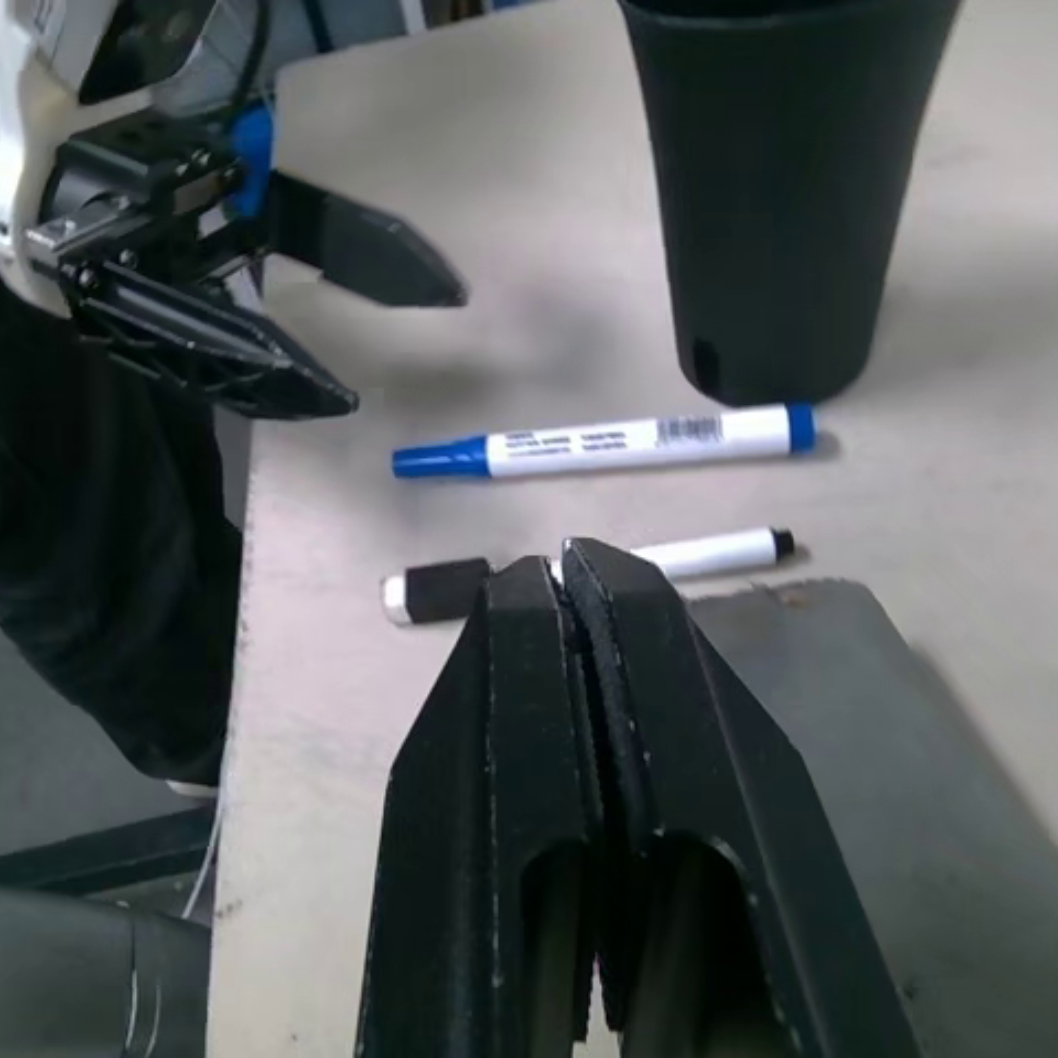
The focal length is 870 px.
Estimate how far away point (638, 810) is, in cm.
6.1
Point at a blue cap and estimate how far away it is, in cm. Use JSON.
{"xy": [461, 457], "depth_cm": 27.8}
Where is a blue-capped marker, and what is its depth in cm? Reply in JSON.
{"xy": [785, 428], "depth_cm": 25.6}
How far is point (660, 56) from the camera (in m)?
0.206
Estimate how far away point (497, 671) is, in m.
0.070
